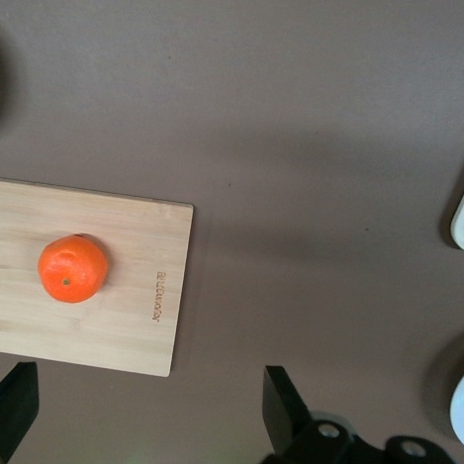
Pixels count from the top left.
Tell me whether the board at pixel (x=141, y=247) sits left of the fingers. Answer yes or no.
yes
Report the distance the board lies ahead of the fingertips along the gripper's heading. Use a full sentence.
Only counting the approach direction, the board is forward of the fingertip plane by 29.3 cm.
Does pointing the jaws straight at the board require an upward or a downward shift in the gripper camera image? Use a full sentence.
To be aimed dead at the board, I should move in my camera view up.
